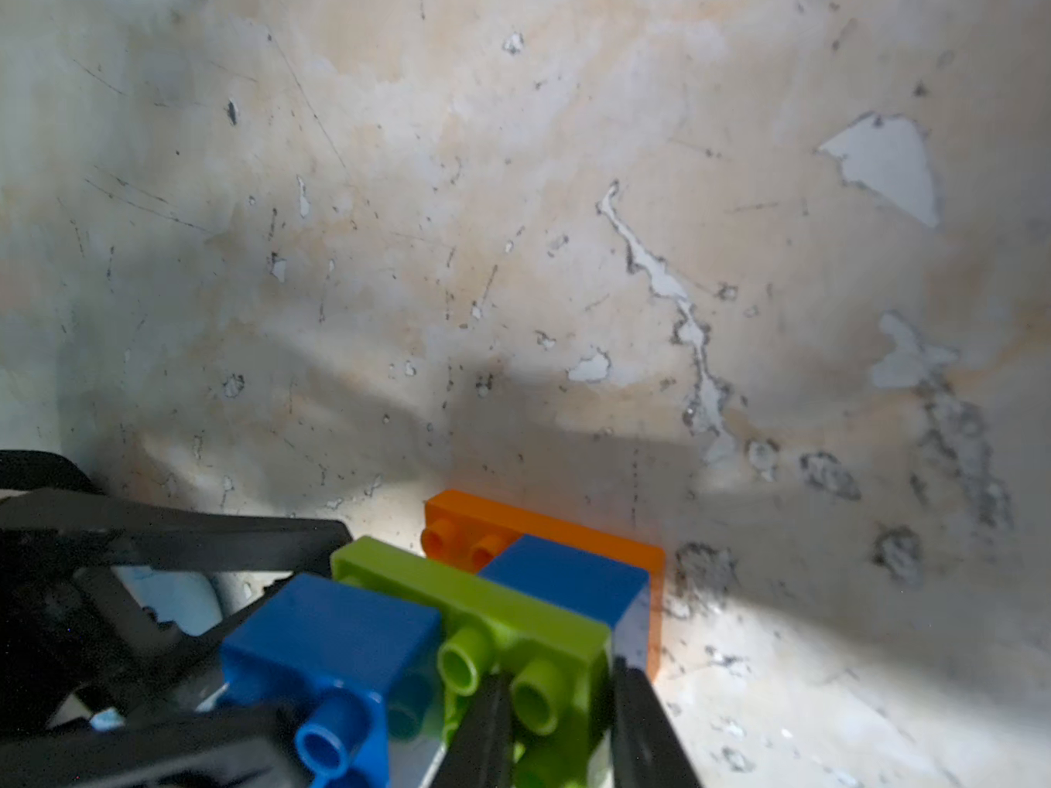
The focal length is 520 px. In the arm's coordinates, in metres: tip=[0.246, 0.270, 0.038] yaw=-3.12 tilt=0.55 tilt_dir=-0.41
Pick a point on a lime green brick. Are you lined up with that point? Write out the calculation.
Lime green brick: pixel (498, 615)
Going straight down, the gripper lands at: (549, 699)
Gap right in the picture ≈ -0.007 m
Gap up in the picture ≈ 0.019 m
Picture right, in the arm's axes = (cos(yaw), sin(yaw)) = (cos(-3.12), sin(-3.12)) = (-1.000, -0.022)
Picture up, in the arm's axes = (-sin(yaw), cos(yaw)) = (0.022, -1.000)
Move = gap right · picture right + gap up · picture up = -0.007 · (-1.000, -0.022) + 0.019 · (0.022, -1.000) = (0.007, -0.019) m
New position = tip + move = (0.246, 0.270) + (0.007, -0.019) = (0.253, 0.251) m
Distance to move = √(0.007² + (-0.019)²) = 0.02025 m
Lined up (within 0.02 m)? 0.02025 ≥ 0.02, so no
